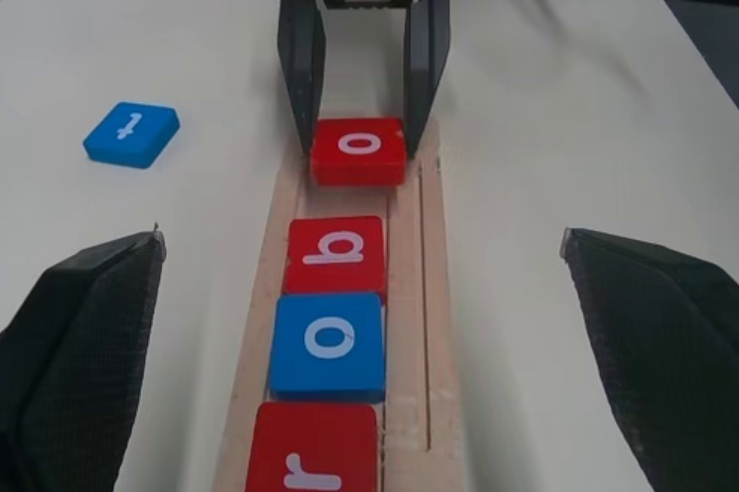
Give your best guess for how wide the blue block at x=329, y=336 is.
Maybe 2.7 centimetres.
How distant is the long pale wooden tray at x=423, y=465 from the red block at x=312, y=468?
Close to 2.4 centimetres.
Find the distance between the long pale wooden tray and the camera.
Around 12.8 centimetres.
